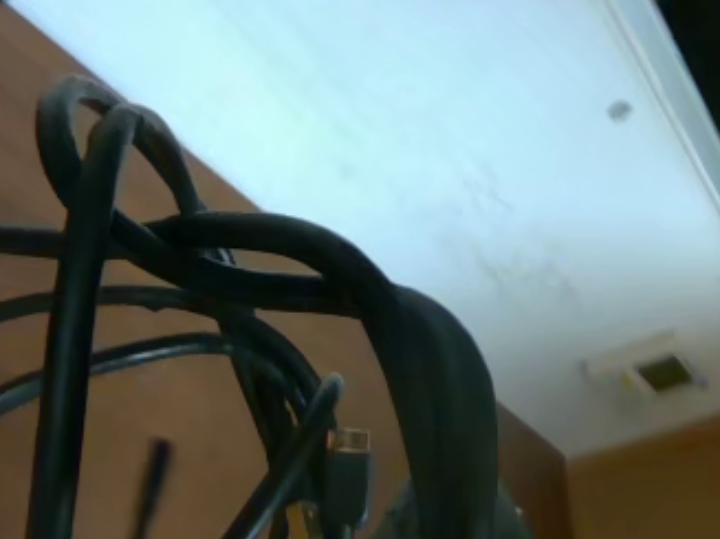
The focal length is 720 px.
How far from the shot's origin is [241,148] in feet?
2.135

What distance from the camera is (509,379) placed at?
0.919 metres

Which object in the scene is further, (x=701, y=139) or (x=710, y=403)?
(x=710, y=403)

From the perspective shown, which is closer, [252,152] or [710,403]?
[252,152]

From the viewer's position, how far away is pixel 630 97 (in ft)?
1.880

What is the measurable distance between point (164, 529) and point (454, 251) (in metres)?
0.380

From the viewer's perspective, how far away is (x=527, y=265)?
0.743 meters

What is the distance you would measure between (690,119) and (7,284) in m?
0.545

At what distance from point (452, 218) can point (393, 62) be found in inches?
7.27

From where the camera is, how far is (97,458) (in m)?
0.479

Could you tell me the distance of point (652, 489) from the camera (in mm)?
977

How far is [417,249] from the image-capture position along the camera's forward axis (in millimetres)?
737

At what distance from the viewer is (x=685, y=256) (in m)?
0.716

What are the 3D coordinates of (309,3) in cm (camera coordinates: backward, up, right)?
(-53.7, 19.7, -3.6)

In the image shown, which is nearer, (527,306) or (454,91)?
(454,91)

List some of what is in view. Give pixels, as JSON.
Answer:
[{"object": "cords", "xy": [201, 328]}]

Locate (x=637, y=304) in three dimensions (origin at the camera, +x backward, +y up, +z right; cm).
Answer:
(-78.4, -4.1, 31.8)

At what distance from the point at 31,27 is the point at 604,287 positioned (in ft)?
1.916
